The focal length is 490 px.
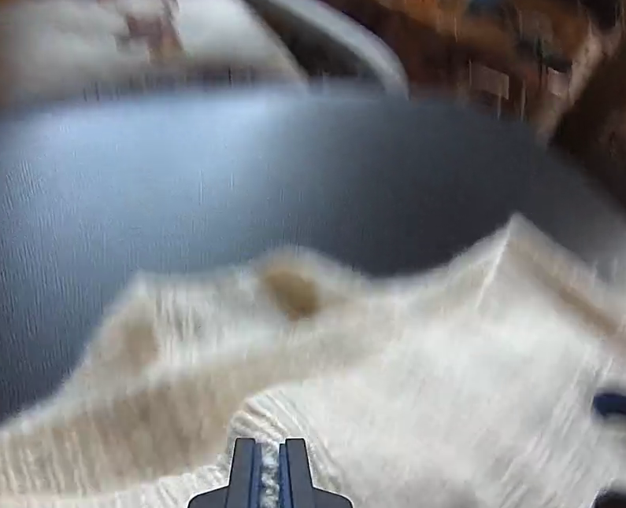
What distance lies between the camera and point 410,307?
24.6 cm

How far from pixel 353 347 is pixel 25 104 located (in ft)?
1.710

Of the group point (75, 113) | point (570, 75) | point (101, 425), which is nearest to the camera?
point (101, 425)

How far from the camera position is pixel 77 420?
0.148 m

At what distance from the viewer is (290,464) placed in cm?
10.2

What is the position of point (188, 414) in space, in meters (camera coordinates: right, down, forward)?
(-0.044, 0.057, 0.163)

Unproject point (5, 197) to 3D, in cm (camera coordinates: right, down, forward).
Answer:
(-16.9, -3.7, 22.9)

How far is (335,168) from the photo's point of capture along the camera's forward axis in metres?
0.363

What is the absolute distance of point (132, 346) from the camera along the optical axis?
18.0 centimetres

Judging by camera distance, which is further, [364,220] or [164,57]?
[164,57]

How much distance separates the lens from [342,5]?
1270 millimetres

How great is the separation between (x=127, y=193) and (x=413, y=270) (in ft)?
0.594

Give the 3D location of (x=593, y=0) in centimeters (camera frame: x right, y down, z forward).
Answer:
(142.8, -132.9, 191.0)

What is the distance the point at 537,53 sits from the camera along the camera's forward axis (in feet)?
5.051

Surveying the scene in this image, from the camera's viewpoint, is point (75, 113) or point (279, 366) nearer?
point (279, 366)

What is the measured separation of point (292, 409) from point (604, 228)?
1.729ft

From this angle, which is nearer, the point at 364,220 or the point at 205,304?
the point at 205,304

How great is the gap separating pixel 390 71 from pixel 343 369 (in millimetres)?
588

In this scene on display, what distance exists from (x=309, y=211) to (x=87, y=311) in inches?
6.19

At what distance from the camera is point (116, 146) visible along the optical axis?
0.959 ft

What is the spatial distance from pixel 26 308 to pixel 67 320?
0.021 metres

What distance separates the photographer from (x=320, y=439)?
16.1 centimetres

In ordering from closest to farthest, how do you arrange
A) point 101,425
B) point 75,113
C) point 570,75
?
point 101,425 < point 75,113 < point 570,75
